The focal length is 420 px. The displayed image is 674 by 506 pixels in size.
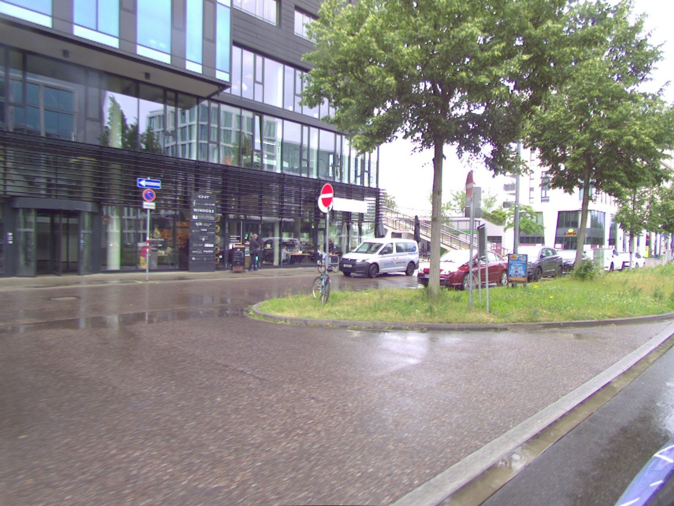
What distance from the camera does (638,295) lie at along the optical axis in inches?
431

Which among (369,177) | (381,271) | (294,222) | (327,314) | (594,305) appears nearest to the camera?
(327,314)

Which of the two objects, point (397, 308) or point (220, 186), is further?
point (220, 186)

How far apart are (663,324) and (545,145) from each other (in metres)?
10.8

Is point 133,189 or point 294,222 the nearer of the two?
point 133,189

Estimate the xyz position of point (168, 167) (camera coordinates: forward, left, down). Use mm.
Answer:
(18690, 7580, -3702)

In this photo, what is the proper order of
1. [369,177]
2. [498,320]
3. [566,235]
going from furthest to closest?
[566,235] > [369,177] > [498,320]

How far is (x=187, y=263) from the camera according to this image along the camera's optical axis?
19376mm

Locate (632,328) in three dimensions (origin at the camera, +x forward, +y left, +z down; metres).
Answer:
(7.95, -5.54, 1.36)

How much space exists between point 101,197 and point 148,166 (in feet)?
7.46

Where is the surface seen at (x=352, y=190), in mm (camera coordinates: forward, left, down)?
(25925, -951, -3735)

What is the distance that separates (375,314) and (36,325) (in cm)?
624

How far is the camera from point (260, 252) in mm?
22062

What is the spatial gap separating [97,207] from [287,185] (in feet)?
30.9

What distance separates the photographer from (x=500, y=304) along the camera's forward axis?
9.37 metres

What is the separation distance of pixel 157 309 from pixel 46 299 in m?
3.53

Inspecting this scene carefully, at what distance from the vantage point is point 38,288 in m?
12.2

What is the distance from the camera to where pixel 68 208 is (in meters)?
15.4

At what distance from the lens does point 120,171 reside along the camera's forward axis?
17547 millimetres

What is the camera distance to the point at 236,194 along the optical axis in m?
20.9

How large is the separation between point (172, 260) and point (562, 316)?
1605cm

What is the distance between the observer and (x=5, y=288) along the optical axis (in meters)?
12.0

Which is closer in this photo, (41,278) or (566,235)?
(41,278)
